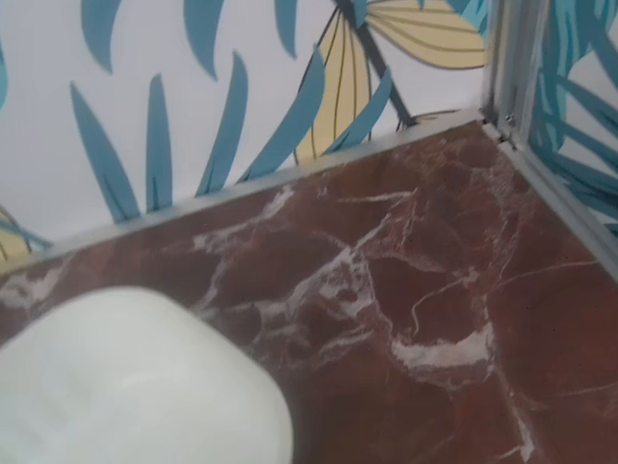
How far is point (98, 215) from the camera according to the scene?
46.1 cm

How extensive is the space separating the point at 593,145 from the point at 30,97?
1.387ft

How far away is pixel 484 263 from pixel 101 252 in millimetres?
286

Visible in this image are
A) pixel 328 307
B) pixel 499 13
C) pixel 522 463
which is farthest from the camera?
pixel 499 13

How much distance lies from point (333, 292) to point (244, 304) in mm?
61

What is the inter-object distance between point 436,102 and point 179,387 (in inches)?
12.98

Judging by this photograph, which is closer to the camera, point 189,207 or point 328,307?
point 328,307

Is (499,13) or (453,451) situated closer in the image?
(453,451)

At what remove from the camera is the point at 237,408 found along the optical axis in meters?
0.306

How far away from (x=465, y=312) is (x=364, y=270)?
7.8 cm

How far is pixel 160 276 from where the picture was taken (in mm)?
394

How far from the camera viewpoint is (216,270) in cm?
38.8

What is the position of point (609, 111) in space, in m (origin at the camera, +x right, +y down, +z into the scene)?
(0.234, -0.087, 0.376)

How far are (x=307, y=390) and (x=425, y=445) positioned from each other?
7.8 cm

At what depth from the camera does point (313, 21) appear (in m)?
0.416

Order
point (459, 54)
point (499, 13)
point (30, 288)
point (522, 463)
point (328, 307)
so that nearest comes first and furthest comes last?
point (522, 463) → point (328, 307) → point (30, 288) → point (499, 13) → point (459, 54)

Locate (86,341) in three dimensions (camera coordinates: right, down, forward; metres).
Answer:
(-0.121, 0.059, 0.309)

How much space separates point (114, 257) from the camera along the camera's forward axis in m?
0.413

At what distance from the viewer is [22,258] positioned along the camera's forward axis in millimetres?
442

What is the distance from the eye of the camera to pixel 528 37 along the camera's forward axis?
0.437 metres

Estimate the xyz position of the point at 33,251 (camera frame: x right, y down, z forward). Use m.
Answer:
(-0.215, 0.017, 0.457)

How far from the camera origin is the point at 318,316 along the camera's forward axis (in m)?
0.345

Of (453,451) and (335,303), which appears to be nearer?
(453,451)
